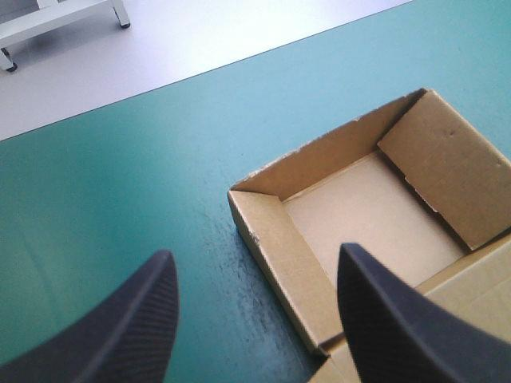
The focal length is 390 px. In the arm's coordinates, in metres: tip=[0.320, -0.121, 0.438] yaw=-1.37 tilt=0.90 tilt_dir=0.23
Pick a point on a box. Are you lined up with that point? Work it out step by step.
Box: pixel (359, 207)
Spot straight below the gripper: (271, 371)
Error right in the picture ≈ 0.128 m
Error up in the picture ≈ 0.191 m
Picture right, in the arm's axes = (cos(yaw), sin(yaw)) = (cos(-1.37), sin(-1.37)) = (0.199, -0.980)
Picture up, in the arm's axes = (-sin(yaw), cos(yaw)) = (0.980, 0.199)
Move = error right * picture right + error up * picture up = 0.128 * (0.199, -0.980) + 0.191 * (0.980, 0.199) = (0.213, -0.087) m
Goal = tip + move = (0.320, -0.121) + (0.213, -0.087) = (0.533, -0.208) m
Length of the move = sqrt(0.213^2 + (-0.087)^2) = 0.230 m
Lined up (within 0.02 m)? 0.230 >= 0.02, so no
